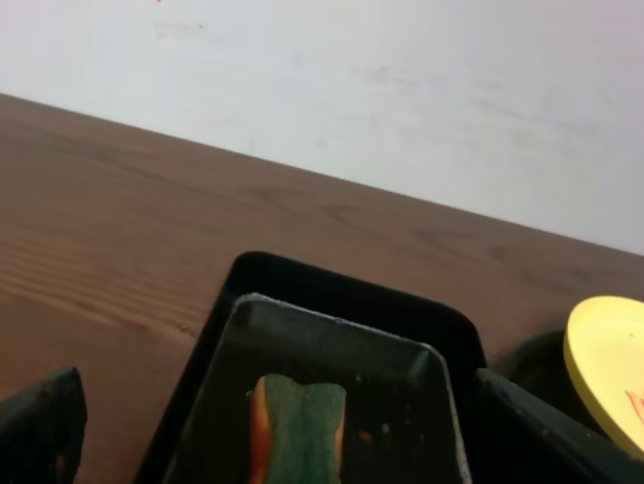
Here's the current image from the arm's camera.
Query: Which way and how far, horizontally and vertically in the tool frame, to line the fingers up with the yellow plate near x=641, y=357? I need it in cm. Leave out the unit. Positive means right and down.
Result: (30.7, 18.9)
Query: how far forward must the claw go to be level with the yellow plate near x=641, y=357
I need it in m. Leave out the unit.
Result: 0.223
